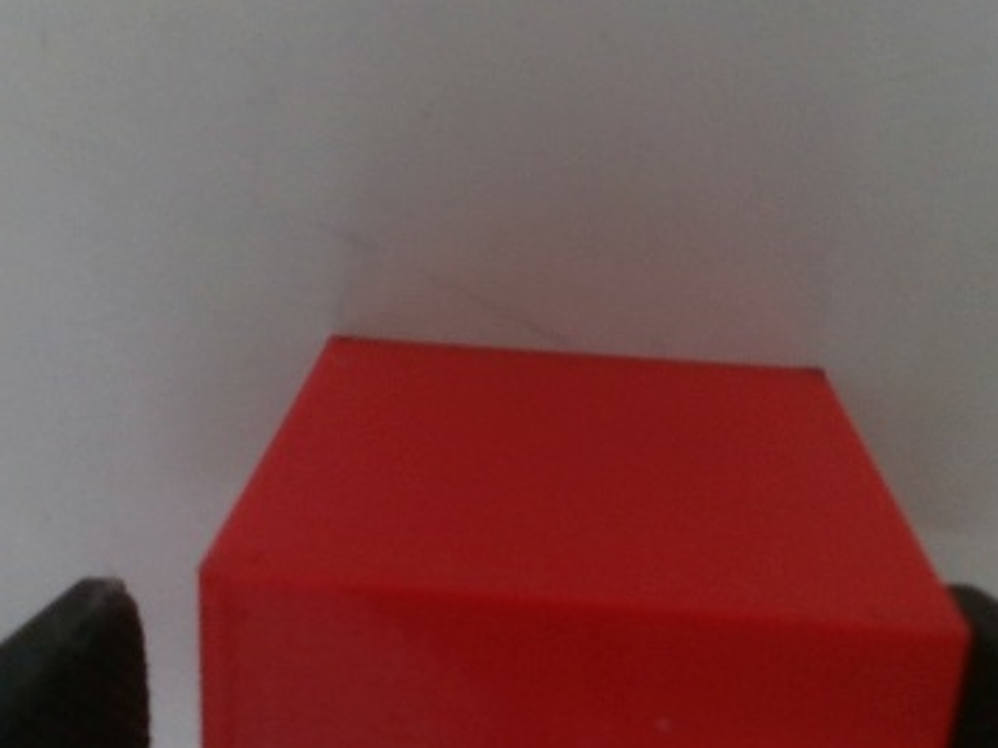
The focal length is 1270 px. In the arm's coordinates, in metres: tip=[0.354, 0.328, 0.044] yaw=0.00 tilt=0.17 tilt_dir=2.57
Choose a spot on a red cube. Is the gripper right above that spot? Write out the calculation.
Red cube: pixel (574, 594)
Spot straight below the gripper: (519, 678)
Gap right in the picture: about 0.006 m
Gap up in the picture: about 0.020 m
Picture right, in the arm's axes = (cos(yaw), sin(yaw)) = (cos(0.00), sin(0.00)) = (1.000, 0.000)
Picture up, in the arm's axes = (-sin(yaw), cos(yaw)) = (0.000, 1.000)
Move = gap right * picture right + gap up * picture up = 0.006 * (1.000, 0.000) + 0.020 * (0.000, 1.000) = (0.006, 0.020) m
New position = tip + move = (0.354, 0.328) + (0.006, 0.020) = (0.360, 0.348) m
Length of the move = sqrt(0.006^2 + 0.020^2) = 0.021 m
Lined up (within 0.02 m)? 0.021 >= 0.02, so no
